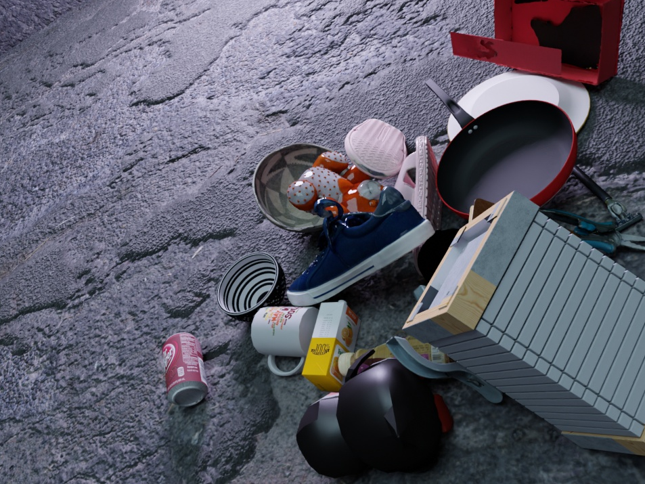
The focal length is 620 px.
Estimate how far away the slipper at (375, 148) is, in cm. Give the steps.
Edges: (344, 147), (406, 147)
True span parallel to the image plane ≈ 10.5 cm
Span in the image = 406 - 344 = 62 px
Distance = focal length * true span / span in the image = 620 * 10.5 / 62 = 105.0 cm
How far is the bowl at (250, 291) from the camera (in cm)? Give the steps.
Edges: (216, 287), (285, 287)
True span parallel to the image plane ≈ 11.6 cm
Span in the image = 285 - 216 = 69 px
Distance = focal length * true span / span in the image = 620 * 11.6 / 69 = 104.2 cm
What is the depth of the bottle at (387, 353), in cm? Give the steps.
Edges: (339, 359), (452, 361)
True span parallel to the image plane ≈ 15.3 cm
Span in the image = sqrt((452 - 339)^2 + (361 - 359)^2) = 113 px
Distance = focal length * true span / span in the image = 620 * 15.3 / 113 = 83.9 cm
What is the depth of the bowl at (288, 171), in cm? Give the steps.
Edges: (297, 143), (297, 232)
True span parallel to the image plane ≈ 15.8 cm
Span in the image = 232 - 143 = 89 px
Distance = focal length * true span / span in the image = 620 * 15.8 / 89 = 110.1 cm
